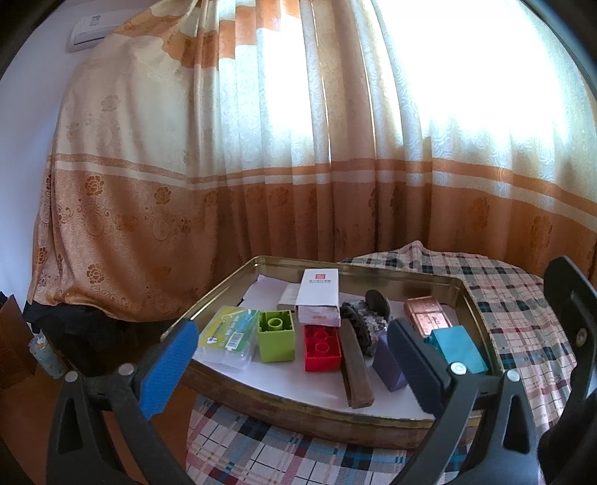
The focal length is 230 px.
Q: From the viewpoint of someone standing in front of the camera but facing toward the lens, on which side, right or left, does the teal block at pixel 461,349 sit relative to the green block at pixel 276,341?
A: left
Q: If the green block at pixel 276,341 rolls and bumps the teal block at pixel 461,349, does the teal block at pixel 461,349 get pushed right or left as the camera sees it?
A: right
